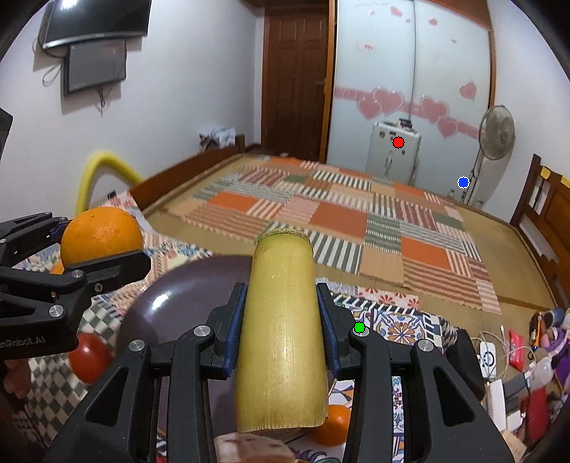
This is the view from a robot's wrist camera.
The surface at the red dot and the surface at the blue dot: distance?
around 88.0 centimetres
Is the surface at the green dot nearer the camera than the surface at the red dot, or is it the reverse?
the surface at the green dot
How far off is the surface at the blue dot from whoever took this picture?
around 143.8 centimetres
